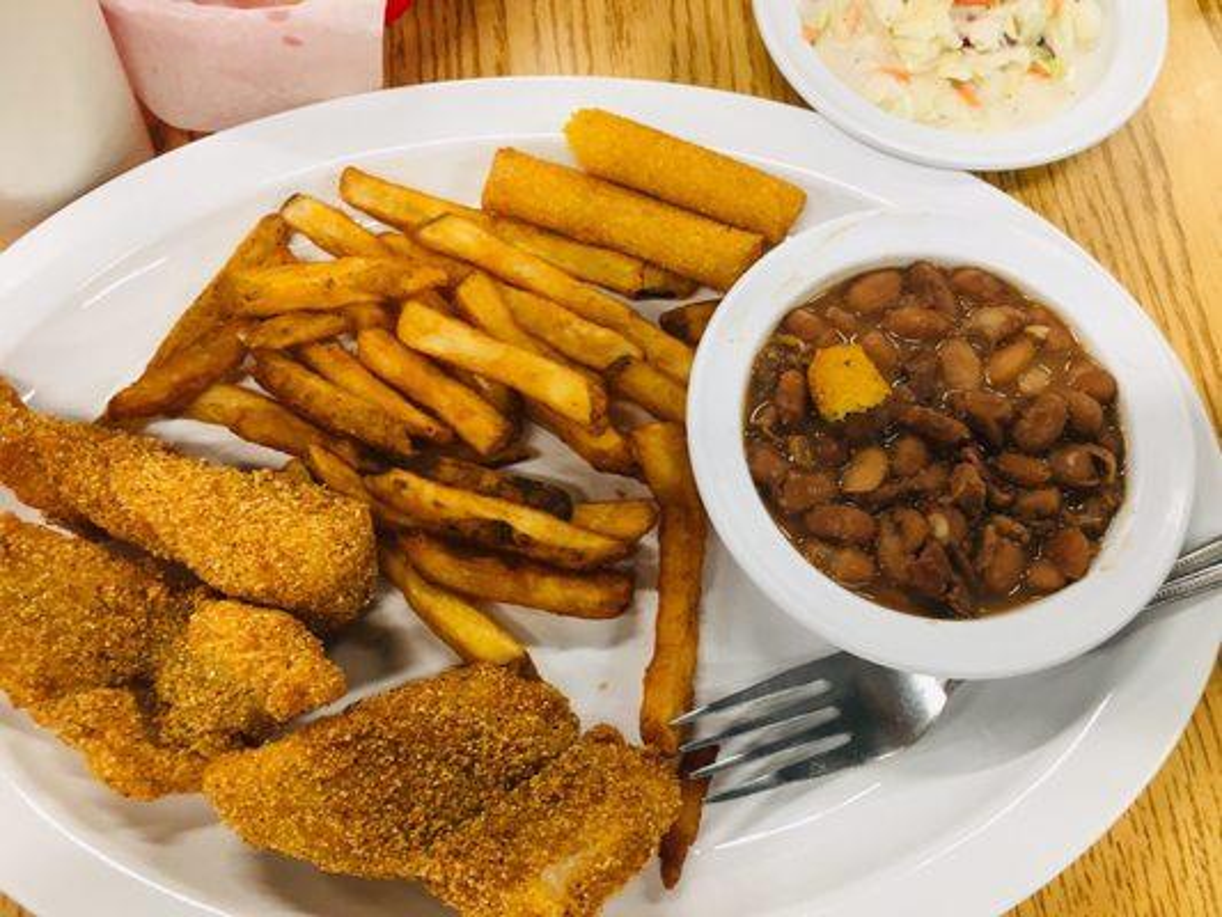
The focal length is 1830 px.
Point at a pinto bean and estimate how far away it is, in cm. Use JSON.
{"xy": [918, 322], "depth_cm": 44.4}
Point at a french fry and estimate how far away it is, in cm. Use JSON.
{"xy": [672, 581], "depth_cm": 45.9}
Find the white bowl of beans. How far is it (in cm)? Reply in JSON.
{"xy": [941, 441], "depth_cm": 43.2}
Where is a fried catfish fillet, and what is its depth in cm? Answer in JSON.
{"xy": [393, 771], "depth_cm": 42.9}
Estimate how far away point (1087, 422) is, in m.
0.438
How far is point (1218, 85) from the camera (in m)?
0.561
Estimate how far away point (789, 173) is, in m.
0.513
